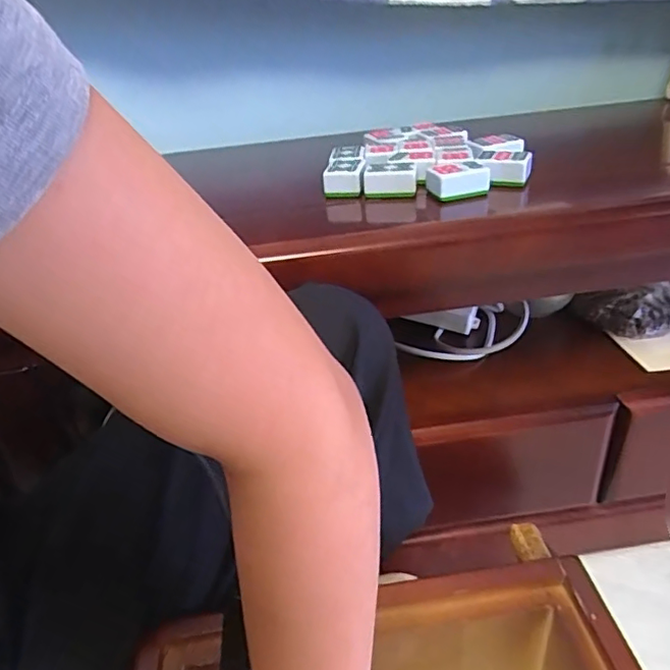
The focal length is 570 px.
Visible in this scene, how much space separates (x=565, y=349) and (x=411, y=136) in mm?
317

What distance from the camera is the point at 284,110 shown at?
2.300ft

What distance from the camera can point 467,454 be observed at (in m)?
0.606

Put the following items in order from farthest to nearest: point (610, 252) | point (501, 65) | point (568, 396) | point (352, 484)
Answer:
point (501, 65)
point (568, 396)
point (610, 252)
point (352, 484)

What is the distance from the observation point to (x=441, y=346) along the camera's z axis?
690 millimetres

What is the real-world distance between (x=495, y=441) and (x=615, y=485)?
0.187 meters

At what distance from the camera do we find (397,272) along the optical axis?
1.631ft

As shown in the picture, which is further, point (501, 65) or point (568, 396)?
point (501, 65)

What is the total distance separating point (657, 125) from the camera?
2.561 feet

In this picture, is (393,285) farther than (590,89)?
No

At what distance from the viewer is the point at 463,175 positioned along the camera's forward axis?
50.6 cm

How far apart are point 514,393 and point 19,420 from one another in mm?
508

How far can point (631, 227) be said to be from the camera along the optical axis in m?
0.470

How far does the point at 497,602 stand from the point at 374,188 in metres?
0.353

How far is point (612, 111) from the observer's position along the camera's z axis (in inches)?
30.64

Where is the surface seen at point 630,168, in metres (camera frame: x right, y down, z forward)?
(0.448, -0.252, 0.860)

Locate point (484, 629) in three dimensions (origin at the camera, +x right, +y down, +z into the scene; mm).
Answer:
(96, 189, 365)

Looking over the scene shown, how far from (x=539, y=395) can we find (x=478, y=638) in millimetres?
321

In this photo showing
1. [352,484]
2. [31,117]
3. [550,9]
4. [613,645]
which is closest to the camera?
[31,117]

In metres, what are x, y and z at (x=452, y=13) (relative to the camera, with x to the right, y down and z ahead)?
(0.143, -0.390, 0.689)

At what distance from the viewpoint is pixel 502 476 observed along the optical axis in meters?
0.624

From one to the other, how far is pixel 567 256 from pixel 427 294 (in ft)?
0.405
